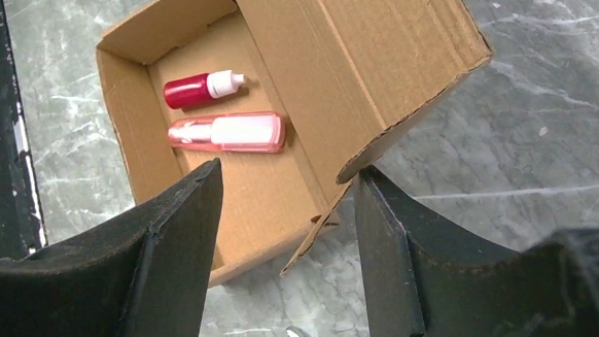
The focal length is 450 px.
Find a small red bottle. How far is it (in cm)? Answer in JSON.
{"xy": [192, 91], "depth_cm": 30.9}
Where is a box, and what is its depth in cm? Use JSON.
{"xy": [286, 32], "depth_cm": 22.1}
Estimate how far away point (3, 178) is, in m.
0.37
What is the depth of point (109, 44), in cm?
31.0
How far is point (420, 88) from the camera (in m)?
0.13
